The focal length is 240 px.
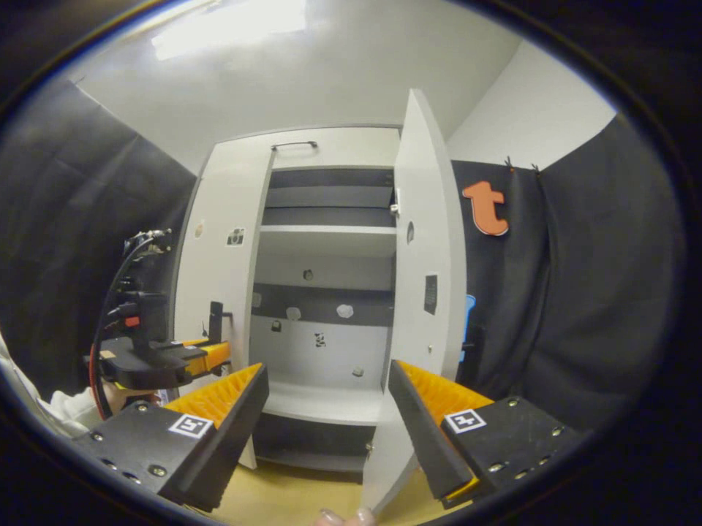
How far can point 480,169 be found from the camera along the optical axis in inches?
29.06

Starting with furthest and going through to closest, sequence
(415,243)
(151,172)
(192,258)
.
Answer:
(151,172)
(192,258)
(415,243)

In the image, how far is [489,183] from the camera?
2.368ft

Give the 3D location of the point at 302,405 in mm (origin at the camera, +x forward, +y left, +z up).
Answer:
(464, 110, -400)

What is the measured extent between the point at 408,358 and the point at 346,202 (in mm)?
527

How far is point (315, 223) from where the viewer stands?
700 mm

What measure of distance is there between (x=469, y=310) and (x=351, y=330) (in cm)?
38.7

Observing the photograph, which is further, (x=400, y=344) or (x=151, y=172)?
(x=151, y=172)

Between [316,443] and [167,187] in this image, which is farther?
[167,187]

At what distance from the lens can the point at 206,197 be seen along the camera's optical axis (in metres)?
0.431

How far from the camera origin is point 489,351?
629 mm

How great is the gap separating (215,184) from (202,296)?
0.289 metres

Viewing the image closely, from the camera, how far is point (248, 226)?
39.8cm

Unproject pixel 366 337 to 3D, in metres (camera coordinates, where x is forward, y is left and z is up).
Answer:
(0.635, -0.049, -0.240)

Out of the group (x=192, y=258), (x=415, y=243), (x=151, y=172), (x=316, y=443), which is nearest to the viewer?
(x=415, y=243)

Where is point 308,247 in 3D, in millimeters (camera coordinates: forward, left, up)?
(590, 108, 46)

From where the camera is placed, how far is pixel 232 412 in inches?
2.95

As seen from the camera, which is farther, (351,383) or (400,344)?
(351,383)

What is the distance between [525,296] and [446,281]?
0.712 m

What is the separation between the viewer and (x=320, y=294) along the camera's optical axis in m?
0.665

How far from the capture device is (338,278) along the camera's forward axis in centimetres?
67.2

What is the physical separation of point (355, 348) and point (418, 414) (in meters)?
0.579

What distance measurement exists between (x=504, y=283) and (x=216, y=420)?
0.829 m
